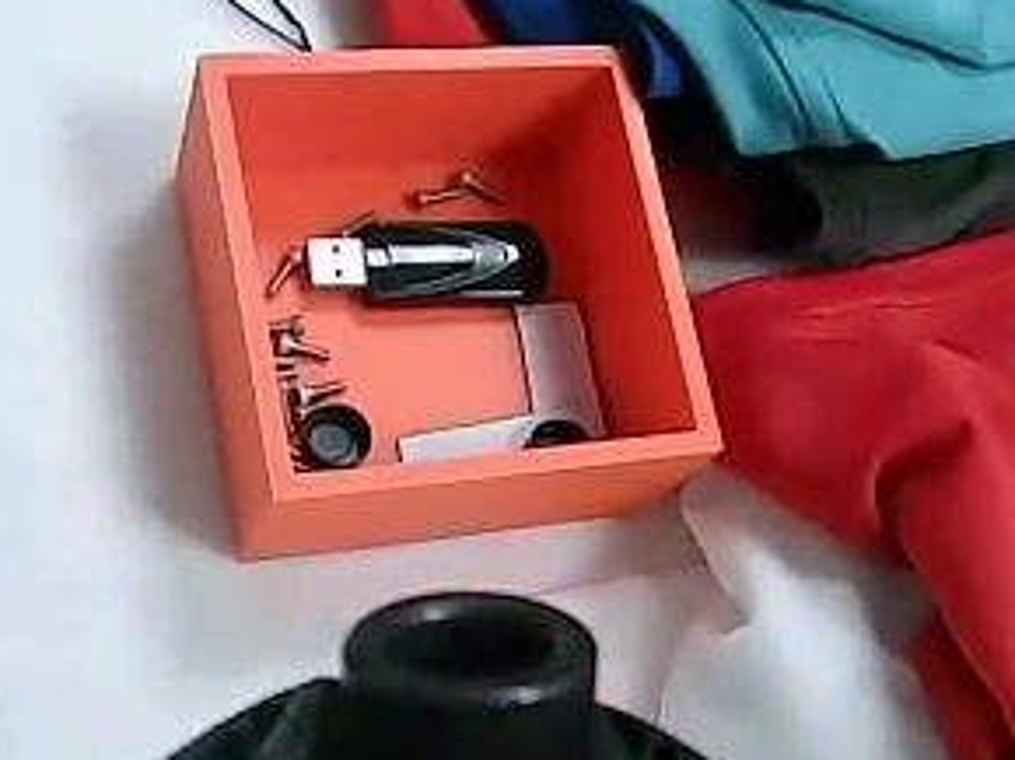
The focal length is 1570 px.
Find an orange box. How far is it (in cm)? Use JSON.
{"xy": [309, 141], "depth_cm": 36.8}
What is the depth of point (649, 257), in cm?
36.0
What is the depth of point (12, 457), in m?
0.35
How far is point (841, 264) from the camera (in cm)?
39.4
